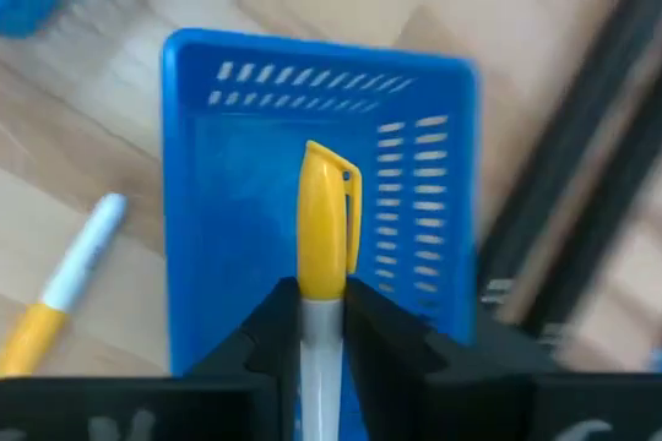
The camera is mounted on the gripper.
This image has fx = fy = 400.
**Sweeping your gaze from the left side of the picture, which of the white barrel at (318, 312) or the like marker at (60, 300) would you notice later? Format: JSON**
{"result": "the white barrel"}

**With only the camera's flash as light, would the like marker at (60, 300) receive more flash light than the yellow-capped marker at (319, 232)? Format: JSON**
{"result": "no"}

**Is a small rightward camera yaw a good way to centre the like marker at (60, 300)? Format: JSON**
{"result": "no"}

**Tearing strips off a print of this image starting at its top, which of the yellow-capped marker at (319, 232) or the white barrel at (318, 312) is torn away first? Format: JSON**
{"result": "the yellow-capped marker"}

